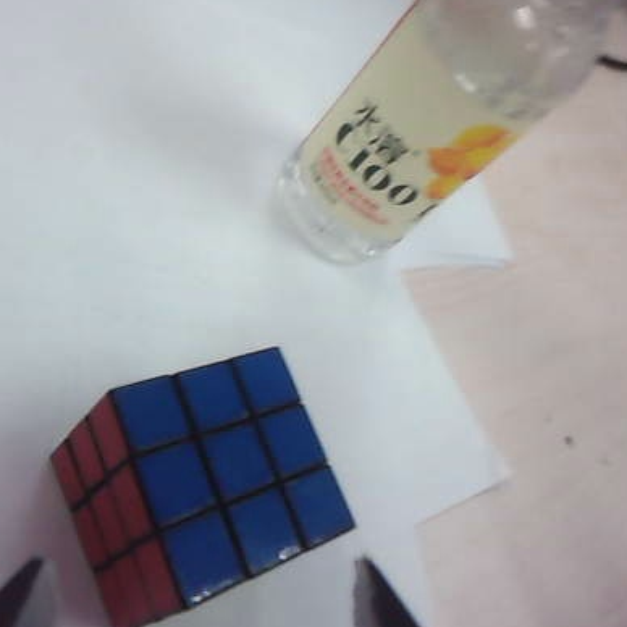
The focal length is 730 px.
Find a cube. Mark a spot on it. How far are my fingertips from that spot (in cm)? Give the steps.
Where the fingertips would meet: at (200, 572), depth: about 9.5 cm
Cube: at (196, 477), depth: about 19.0 cm
Ahead = object depth - fingertip depth = 19.0 - 9.5 = 9.5 cm
Right of the fingertips: about -1.0 cm
Down from the fingertips: about 1.4 cm
Straight-line distance = sqrt(ahead^2 + right^2 + down^2) = sqrt(9.5^2 + (-1.0)^2 + 1.4^2) = 9.7 cm
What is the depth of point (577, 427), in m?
0.362
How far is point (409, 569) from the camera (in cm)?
27.6
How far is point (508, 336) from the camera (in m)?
0.367
